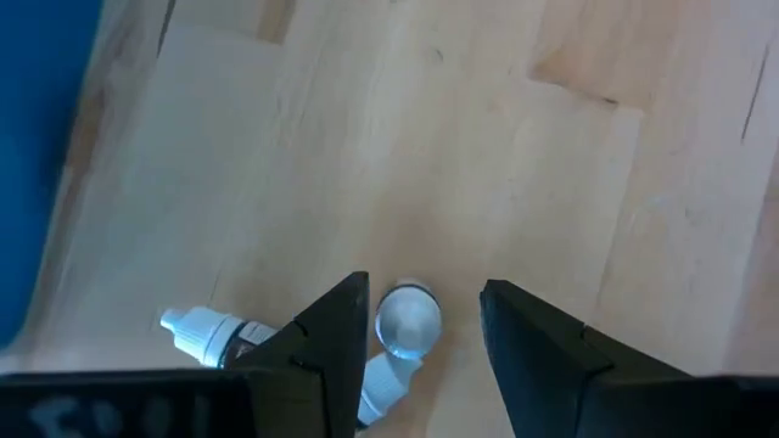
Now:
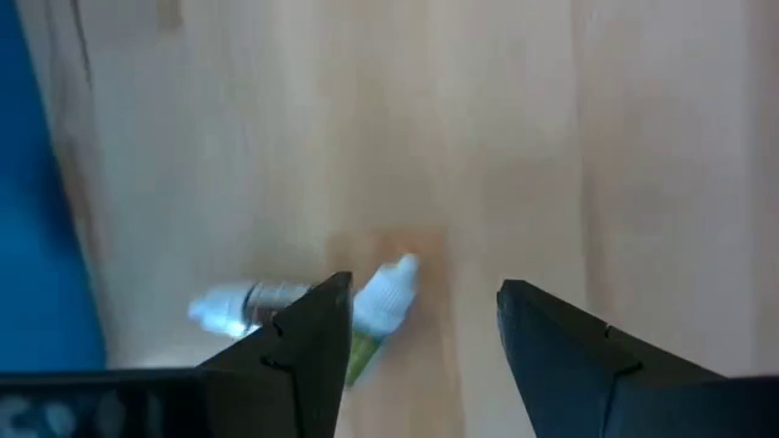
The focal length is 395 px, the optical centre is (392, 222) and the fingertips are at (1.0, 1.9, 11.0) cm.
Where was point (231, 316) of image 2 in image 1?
[214, 343]
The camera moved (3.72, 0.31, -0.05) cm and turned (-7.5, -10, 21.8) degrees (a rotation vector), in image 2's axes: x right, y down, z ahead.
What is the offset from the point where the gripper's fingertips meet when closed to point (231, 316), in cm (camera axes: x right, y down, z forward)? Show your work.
Same point in image 1: (214, 343)
Lens distortion: small
Without the rotation = (214, 343) rotated by (7.5, 10, -21.8) degrees = (337, 324)
Parallax in x = 337 - 231 = 106 px
Pixels from centre = 337 - 392 = -55 px
Depth = (focal length * move right - pixels from centre * move ahead) / parallax = (395 * 3.72 - (-55) * (-0.05)) / 106 = (1469.4 - 2.75) / 106 = 1466.65 / 106 = 13.8 cm
Right of the camera = (x - centre x) * depth / focal length = (231 - 392) * 13.8 / 395 = -5.6 cm
Down from the camera = (y - centre y) * depth / focal length = (316 - 222) * 13.8 / 395 = 3.3 cm
Offset = (right, down, depth) - fingertips = (-5.6, 3.3, 13.8) - (1.0, 1.9, 11.0) = (-6.6, 1.4, 2.8) cm
Would the fingertips close on that exact spot? no
